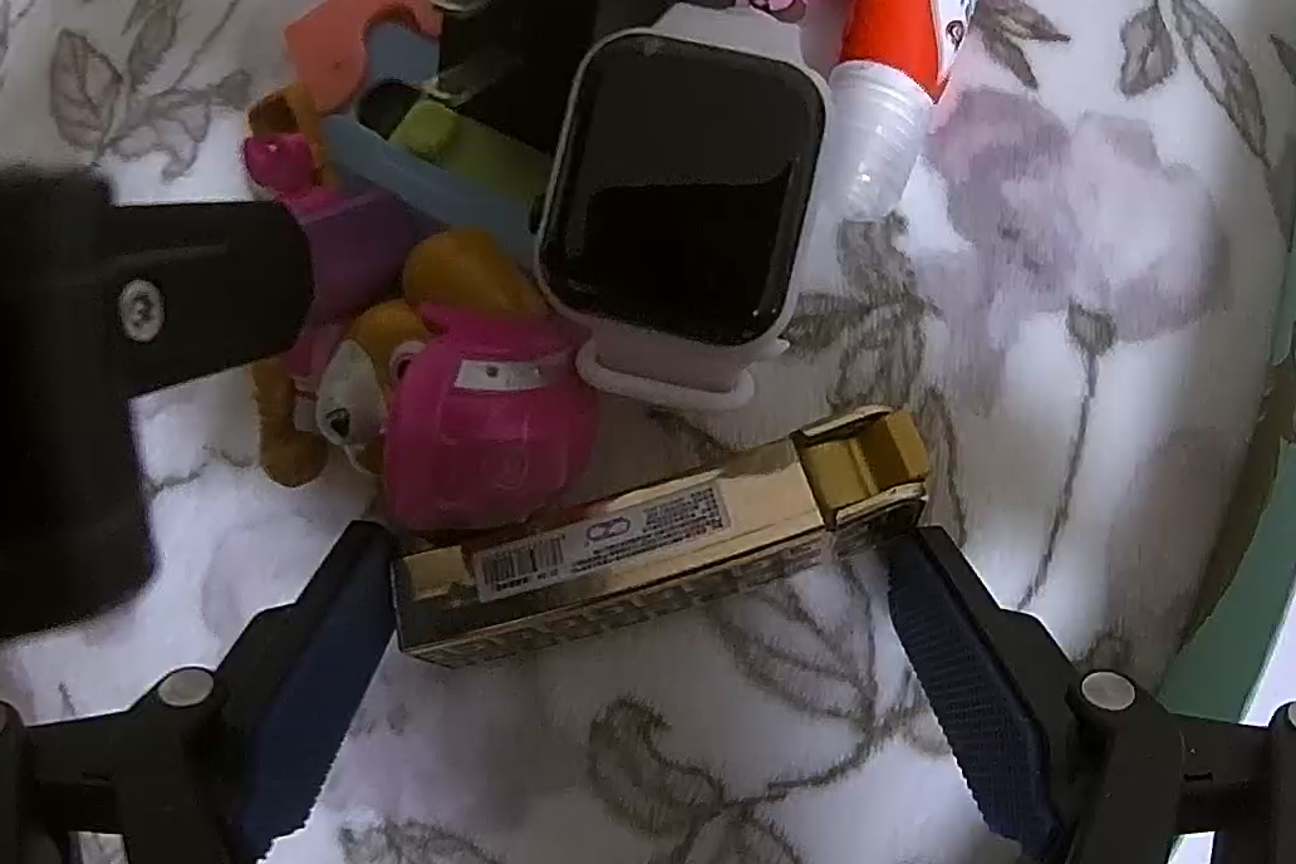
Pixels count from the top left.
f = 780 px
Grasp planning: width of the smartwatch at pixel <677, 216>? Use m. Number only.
0.032

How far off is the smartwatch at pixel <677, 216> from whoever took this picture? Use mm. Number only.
93

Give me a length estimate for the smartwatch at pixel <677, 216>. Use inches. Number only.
2.1

